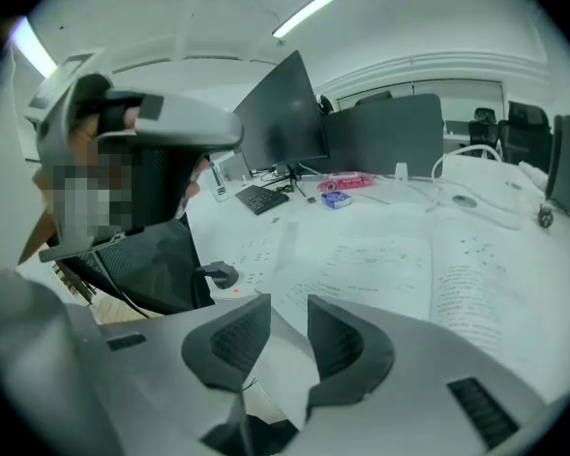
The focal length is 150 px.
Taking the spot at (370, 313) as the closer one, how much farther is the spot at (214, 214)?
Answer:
0.570m.
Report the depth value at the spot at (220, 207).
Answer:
0.701m.
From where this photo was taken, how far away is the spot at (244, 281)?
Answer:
0.191m.
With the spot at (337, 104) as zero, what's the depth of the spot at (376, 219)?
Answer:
-2.512m.
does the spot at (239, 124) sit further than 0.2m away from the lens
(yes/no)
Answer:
No.
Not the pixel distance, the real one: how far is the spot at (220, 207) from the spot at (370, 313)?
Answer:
0.752m.
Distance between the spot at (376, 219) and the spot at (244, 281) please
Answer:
0.267m.
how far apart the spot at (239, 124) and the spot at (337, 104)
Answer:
4.193m.
